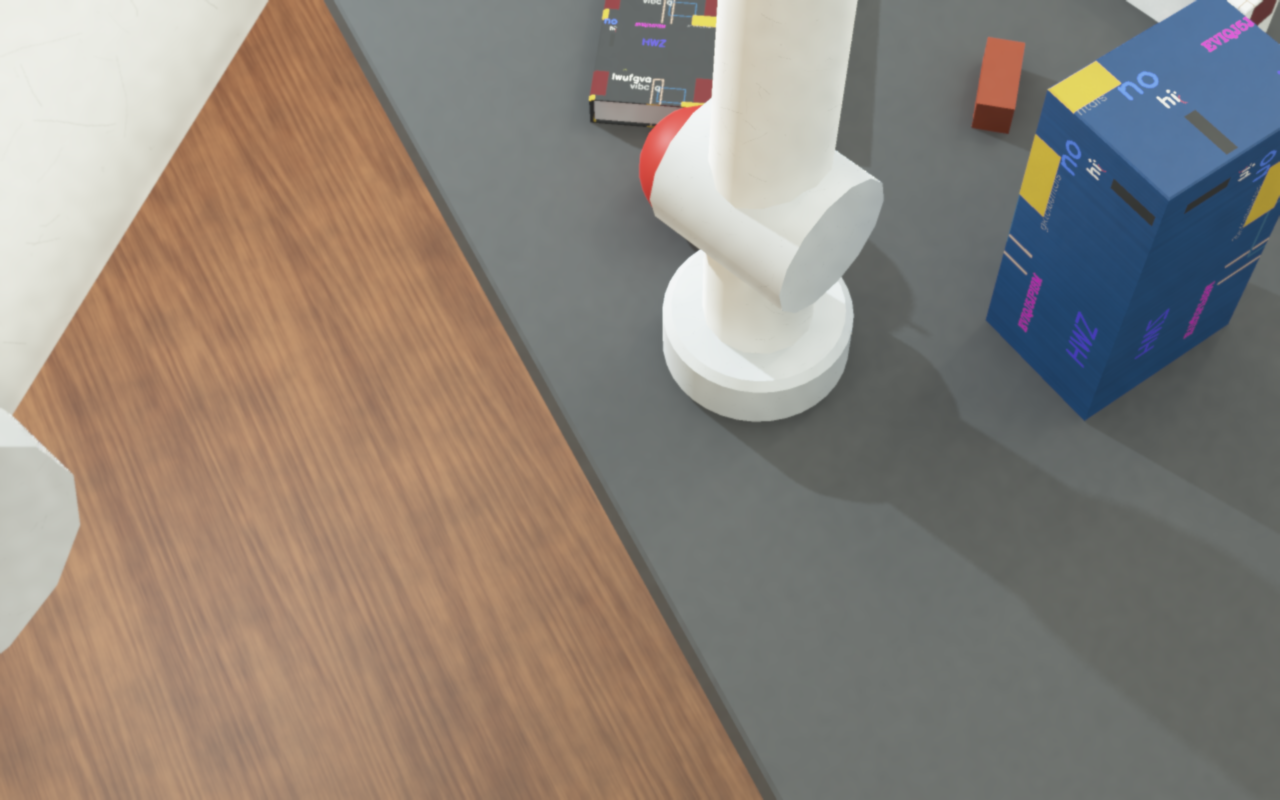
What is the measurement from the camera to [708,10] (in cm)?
101.6

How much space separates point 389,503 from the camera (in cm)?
176.2

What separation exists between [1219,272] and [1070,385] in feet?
0.289

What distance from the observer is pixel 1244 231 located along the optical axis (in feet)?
2.737

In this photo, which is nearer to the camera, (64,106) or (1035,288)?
(64,106)

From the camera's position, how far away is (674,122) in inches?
36.49

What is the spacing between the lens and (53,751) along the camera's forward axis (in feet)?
5.364

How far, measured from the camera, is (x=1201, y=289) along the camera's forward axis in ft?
2.816

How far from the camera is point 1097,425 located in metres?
0.897

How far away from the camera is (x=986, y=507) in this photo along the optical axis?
874 millimetres

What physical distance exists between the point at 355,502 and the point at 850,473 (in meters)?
0.957

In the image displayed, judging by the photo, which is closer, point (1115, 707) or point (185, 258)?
point (1115, 707)

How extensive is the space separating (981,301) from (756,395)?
14.2 cm

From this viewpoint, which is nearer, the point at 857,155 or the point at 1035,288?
the point at 1035,288

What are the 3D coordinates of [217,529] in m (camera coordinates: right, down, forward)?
(-0.404, 0.124, 1.749)

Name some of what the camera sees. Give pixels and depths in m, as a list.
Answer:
- block [998,85]: 0.984 m

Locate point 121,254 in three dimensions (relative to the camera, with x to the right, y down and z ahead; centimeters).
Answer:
(-54.4, -15.3, 191.9)

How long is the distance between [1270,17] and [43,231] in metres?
0.838
